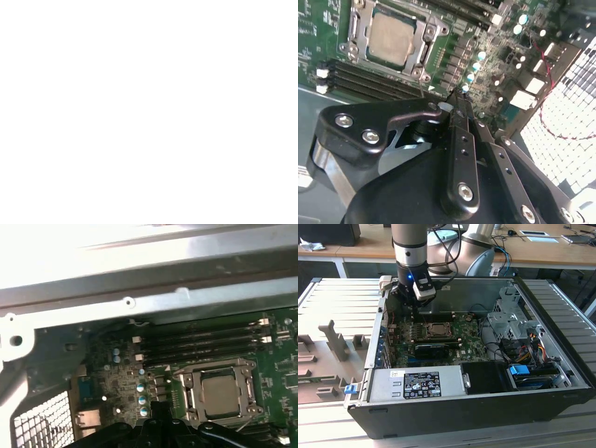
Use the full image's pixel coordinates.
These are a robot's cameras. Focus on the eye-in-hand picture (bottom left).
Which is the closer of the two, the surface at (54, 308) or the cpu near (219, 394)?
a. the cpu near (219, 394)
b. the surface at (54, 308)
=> b
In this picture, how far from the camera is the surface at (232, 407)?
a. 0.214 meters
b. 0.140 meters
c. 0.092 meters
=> a
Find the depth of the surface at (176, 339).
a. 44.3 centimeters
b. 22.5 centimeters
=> b
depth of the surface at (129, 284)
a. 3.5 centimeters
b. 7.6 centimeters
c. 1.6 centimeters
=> b
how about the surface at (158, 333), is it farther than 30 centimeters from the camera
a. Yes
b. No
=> b
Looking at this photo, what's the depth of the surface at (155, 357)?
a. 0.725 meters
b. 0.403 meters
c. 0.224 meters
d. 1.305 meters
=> c
